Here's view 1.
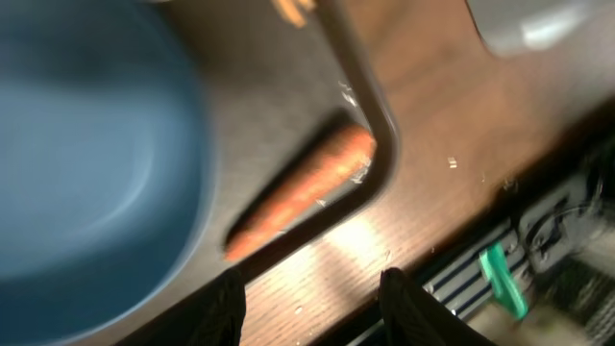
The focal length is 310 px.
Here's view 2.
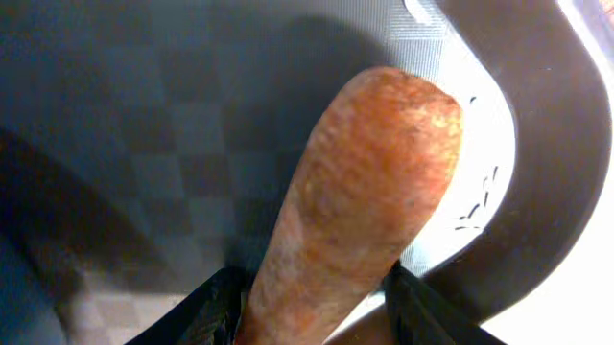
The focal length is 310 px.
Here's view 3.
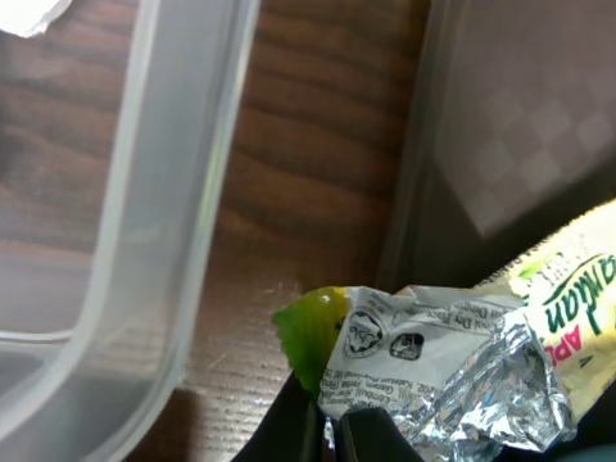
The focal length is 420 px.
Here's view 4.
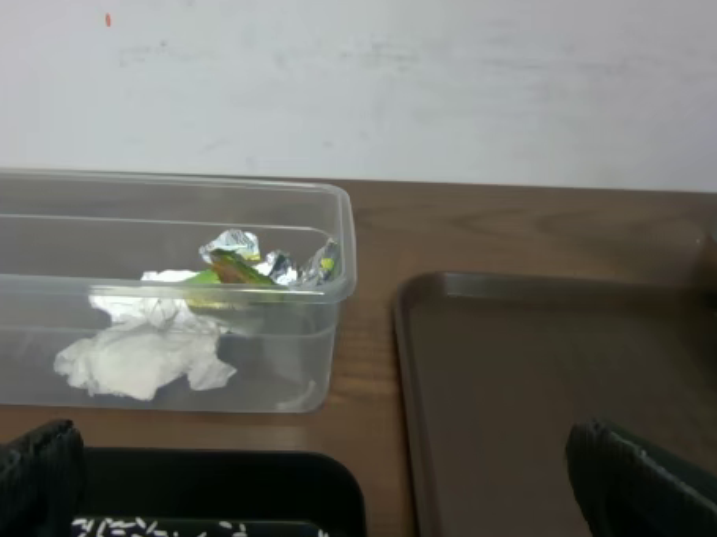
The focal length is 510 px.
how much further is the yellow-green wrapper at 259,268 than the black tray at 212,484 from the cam 3.0 in
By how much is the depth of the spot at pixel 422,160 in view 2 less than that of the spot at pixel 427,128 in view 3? 3.1 in
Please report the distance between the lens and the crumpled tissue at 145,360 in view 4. 11.0 in
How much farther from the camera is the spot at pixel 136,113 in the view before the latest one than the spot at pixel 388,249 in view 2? 2.4 in
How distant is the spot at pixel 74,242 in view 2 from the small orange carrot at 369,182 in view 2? 3.4 in
